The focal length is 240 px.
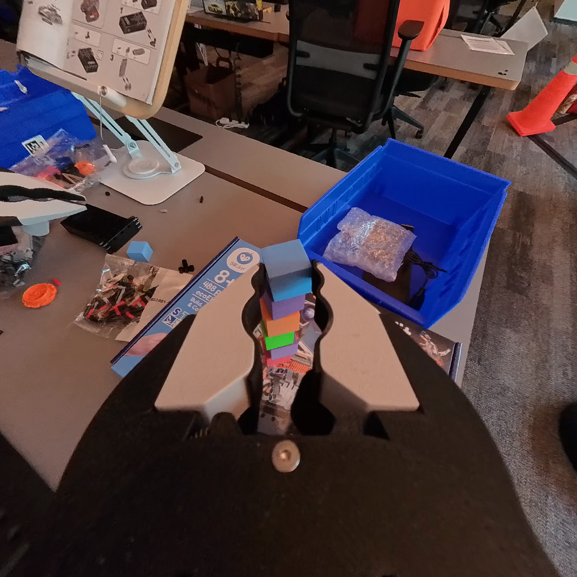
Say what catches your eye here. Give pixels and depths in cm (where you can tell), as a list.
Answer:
- blue bin (437, 193): 45.0 cm
- kit box (187, 312)

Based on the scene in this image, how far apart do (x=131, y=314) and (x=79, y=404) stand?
0.383 ft

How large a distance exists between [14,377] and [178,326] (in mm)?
377

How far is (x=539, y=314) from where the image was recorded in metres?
1.194

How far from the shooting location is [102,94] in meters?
0.344

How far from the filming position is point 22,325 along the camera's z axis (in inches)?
13.16

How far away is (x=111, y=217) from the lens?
0.422 m

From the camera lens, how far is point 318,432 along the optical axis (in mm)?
222

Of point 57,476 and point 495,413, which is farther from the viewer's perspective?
point 495,413

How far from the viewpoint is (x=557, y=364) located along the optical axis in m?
1.057

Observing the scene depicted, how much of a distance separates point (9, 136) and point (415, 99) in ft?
10.991

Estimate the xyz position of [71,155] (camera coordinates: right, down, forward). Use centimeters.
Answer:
(-47.1, -28.8, 52.4)

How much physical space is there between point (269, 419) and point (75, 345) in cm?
28.5

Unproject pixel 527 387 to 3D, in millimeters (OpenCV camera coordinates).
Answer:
(986, 410, 1000)

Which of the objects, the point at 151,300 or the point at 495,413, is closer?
the point at 151,300

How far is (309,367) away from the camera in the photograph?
0.257 m

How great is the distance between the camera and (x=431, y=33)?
1.159 meters

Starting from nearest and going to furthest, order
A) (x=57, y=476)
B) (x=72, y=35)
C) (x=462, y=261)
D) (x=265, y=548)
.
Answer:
(x=265, y=548) < (x=57, y=476) < (x=462, y=261) < (x=72, y=35)
